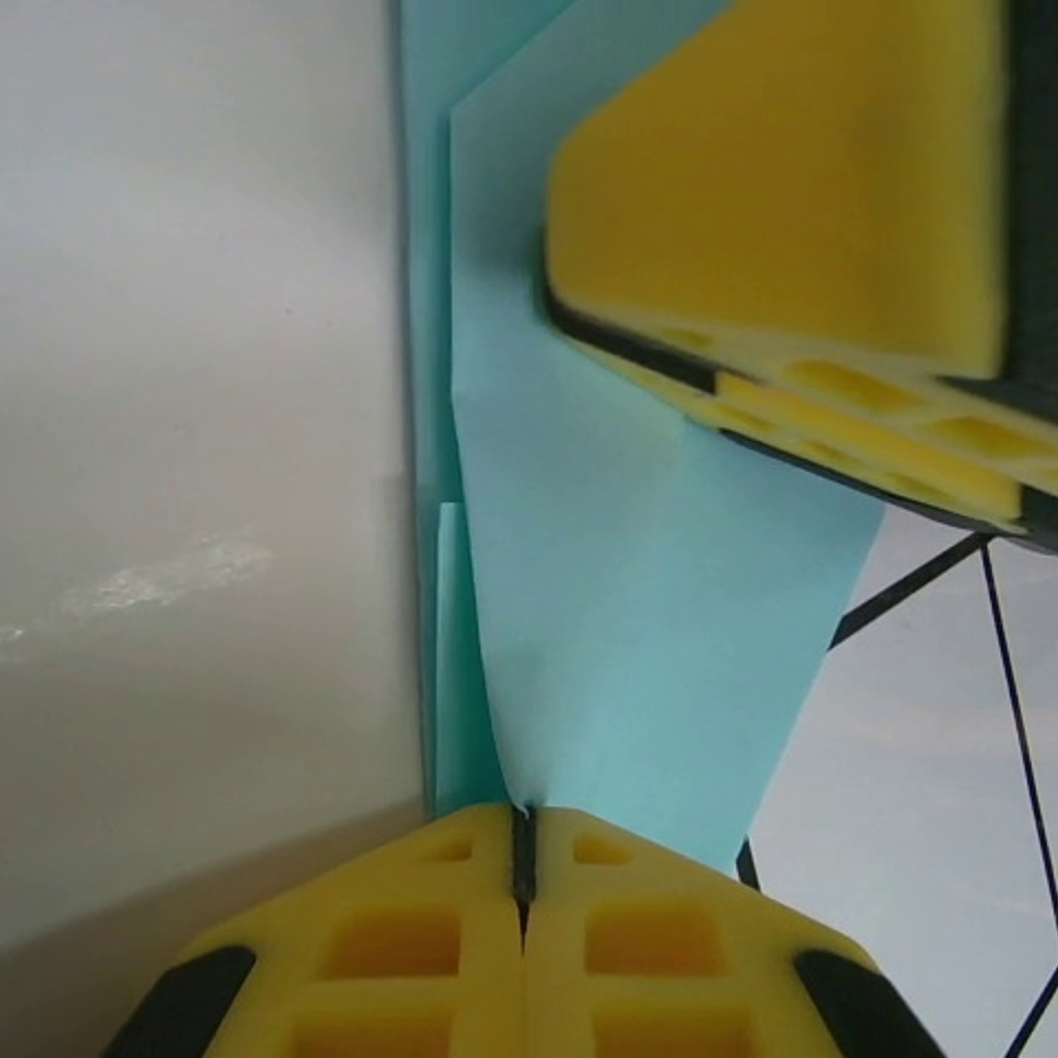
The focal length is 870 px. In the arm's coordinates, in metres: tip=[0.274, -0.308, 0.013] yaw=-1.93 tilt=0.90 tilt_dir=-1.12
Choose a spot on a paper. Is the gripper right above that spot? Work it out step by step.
Paper: pixel (633, 580)
Going straight down, the gripper lands at: (488, 842)
Gap right in the picture ~ 0.022 m
Gap up in the picture ~ 0.031 m
Picture right, in the arm's axes = (cos(yaw), sin(yaw)) = (cos(-1.93), sin(-1.93)) = (-0.352, -0.936)
Picture up, in the arm's axes = (-sin(yaw), cos(yaw)) = (0.936, -0.352)
Move = gap right * picture right + gap up * picture up = 0.022 * (-0.352, -0.936) + 0.031 * (0.936, -0.352) = (0.021, -0.032) m
Target = tip + move = (0.274, -0.308) + (0.021, -0.032) = (0.295, -0.340) m
Distance to move = sqrt(0.021**2 + (-0.032)**2) = 0.038 m
Lined up (within 0.02 m)? 0.038 >= 0.02, so no
